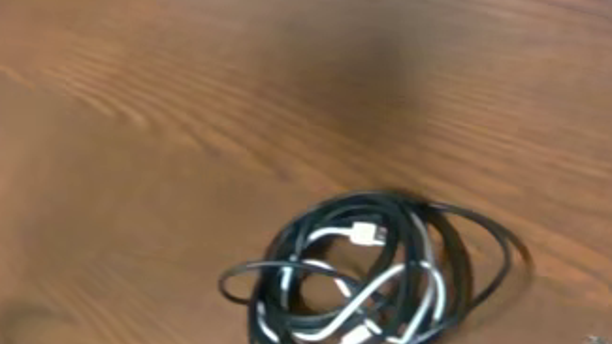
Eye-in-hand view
So how far away from us is the point at (279,98) in this picture?
=> ~543 mm
whats closer to the camera the point at (172,271) or the point at (19,4)
=> the point at (172,271)
How far is it from the point at (172,271) over to the point at (198,185)?
=> ~81 mm
Please report the distance between the lens and the point at (44,329).
=> ~513 mm
Guess how far the point at (213,209) is from the lens.
=> ~507 mm
How far back from the lens is the point at (83,343)?
=> ~488 mm
How far off is the point at (198,185) from whoever took this picture?
=> ~529 mm
